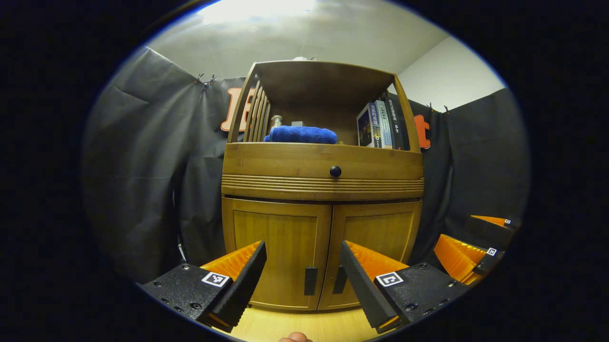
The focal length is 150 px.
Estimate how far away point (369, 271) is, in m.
0.08
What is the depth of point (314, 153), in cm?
33.1
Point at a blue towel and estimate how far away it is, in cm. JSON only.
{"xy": [302, 134], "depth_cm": 37.1}
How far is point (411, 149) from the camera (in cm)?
35.7
